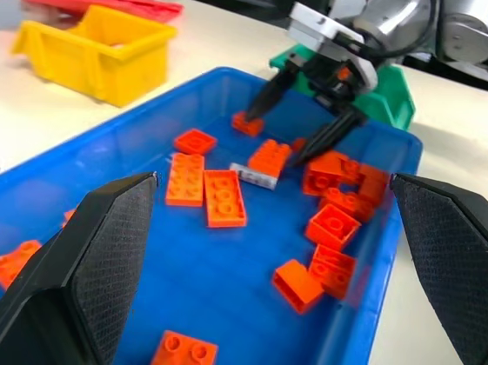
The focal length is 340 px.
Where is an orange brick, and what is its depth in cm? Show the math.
Position in the image: (298, 287)
Edges: (280, 266), (314, 304)
Span in the image = √((314 − 280)² + (304 − 266)²) = 51 px
Physical span ≈ 3.3 cm
Distance from the camera = focal length × physical span / span in the image = 340 × 3.3 / 51 = 22.0 cm
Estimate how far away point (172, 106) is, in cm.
33.5
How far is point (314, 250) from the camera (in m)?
0.273
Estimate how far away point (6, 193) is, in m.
0.213
